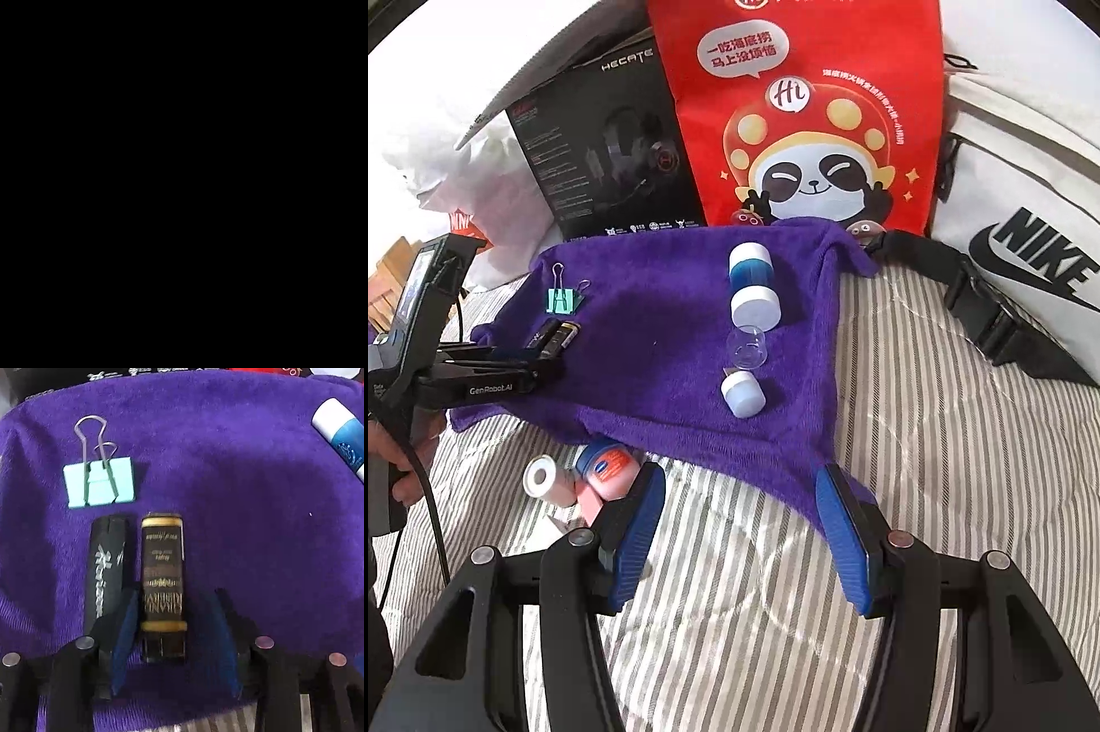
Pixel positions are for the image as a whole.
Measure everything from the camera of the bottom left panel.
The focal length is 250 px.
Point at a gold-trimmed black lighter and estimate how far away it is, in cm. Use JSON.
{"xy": [163, 575], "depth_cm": 12.3}
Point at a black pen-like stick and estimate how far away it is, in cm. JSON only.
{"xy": [104, 571], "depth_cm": 12.2}
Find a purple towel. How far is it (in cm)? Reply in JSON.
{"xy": [259, 502], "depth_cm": 15.4}
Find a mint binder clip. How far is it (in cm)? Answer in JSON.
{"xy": [99, 484], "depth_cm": 14.2}
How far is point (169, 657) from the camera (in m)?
0.107
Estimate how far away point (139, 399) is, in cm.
16.5
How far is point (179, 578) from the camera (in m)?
0.123
